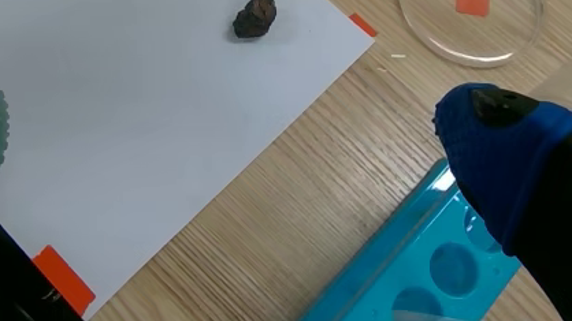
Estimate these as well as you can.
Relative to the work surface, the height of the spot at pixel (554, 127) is 0.21 m.
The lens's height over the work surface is 0.28 m.
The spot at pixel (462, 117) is 0.19 m above the work surface.
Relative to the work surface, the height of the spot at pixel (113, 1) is 0.00 m.
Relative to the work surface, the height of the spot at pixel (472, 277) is 0.04 m.
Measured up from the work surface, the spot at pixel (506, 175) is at 0.20 m.
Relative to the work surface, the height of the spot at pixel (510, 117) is 0.20 m.
